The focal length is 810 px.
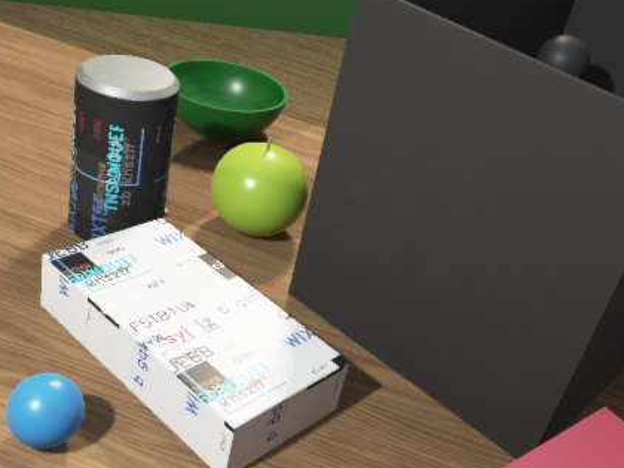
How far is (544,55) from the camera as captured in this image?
604 mm

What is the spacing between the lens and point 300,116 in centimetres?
279.2

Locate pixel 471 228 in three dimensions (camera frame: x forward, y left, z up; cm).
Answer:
(45.2, -9.0, 0.3)

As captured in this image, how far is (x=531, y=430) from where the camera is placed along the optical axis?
462mm

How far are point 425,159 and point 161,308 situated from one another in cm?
17.4

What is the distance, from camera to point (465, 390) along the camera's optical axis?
487 mm

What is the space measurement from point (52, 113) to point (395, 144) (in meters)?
0.384

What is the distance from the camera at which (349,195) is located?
507 millimetres

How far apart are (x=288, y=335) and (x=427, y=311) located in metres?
0.087

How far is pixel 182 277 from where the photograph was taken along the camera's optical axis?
497mm

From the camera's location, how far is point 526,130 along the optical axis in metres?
0.413

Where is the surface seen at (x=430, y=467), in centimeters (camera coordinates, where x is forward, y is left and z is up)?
(45.6, -6.7, -13.3)

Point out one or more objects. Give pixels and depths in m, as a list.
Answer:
- bowl (226,92): 0.803 m
- can (121,144): 0.525 m
- ball (565,55): 0.595 m

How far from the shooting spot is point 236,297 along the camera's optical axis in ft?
1.608

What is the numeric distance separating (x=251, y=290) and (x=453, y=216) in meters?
0.133
